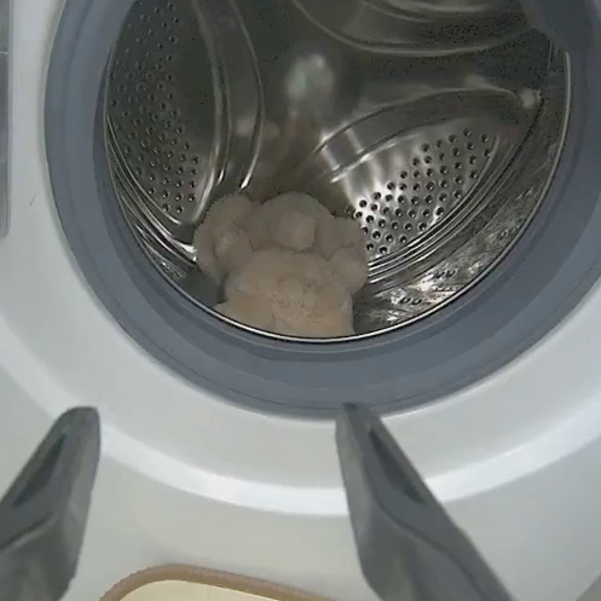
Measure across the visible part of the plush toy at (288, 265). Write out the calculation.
Physical span: about 19.6 cm
Edges: (198, 265), (367, 265)
Span in pixels = 367 - 198 = 169 px
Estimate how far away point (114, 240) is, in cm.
37.0
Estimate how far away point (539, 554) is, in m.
0.47
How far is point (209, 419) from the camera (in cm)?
43.9
